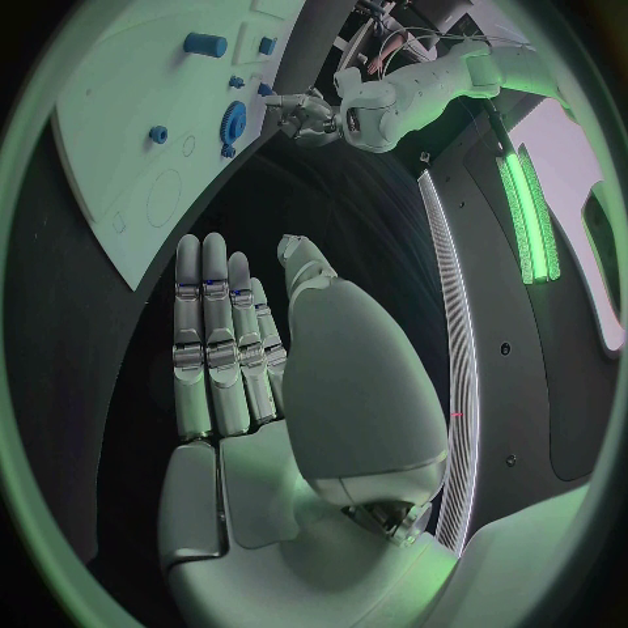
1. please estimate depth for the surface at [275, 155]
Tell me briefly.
Its depth is about 2.6 feet.
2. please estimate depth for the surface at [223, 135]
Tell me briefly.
Its depth is about 0.7 feet.
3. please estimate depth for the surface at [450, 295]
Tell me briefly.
Its depth is about 4.4 feet.
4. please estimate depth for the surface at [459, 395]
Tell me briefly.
Its depth is about 3.2 feet.
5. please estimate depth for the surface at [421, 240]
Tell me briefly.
Its depth is about 5.0 feet.
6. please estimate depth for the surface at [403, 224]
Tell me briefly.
Its depth is about 4.5 feet.
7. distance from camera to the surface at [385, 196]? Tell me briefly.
Depth: 4.4 feet.
